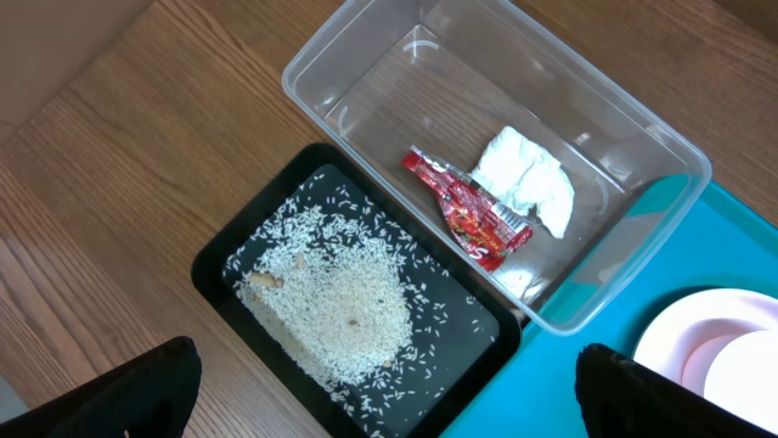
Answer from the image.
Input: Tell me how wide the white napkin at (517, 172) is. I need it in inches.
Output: 2.4 inches
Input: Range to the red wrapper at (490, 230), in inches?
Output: 14.3 inches
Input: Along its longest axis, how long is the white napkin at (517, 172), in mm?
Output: 99 millimetres
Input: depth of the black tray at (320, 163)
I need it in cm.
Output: 41.9 centimetres
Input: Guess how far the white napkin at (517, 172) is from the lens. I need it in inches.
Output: 14.6 inches
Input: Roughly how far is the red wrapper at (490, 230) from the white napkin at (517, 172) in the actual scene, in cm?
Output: 6.2 centimetres
